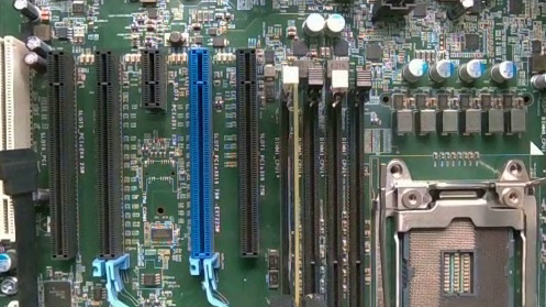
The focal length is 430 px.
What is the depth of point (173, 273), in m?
0.197
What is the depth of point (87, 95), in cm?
19.5
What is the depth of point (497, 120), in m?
0.195
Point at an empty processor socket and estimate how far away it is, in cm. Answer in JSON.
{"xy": [457, 269], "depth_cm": 19.9}
